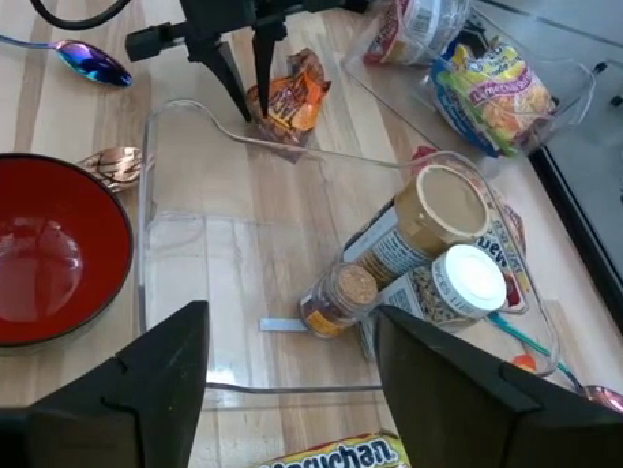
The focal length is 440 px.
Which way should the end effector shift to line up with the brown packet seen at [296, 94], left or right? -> right
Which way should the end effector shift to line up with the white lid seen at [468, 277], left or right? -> right
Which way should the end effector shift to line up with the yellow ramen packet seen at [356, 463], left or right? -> right
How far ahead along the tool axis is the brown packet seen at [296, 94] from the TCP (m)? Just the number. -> 0.368
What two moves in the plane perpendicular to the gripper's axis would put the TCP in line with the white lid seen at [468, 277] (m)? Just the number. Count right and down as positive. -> (0.119, 0.056)
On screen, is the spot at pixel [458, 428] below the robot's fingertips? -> yes
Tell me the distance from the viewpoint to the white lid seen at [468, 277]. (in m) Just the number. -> 0.266
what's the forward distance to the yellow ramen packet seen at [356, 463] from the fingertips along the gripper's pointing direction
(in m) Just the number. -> 0.102
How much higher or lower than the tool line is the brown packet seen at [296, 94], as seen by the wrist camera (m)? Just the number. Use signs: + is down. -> -0.041
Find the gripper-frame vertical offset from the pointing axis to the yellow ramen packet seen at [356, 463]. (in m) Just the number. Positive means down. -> 0.155
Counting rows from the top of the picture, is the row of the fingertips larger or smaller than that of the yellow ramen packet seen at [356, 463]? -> smaller
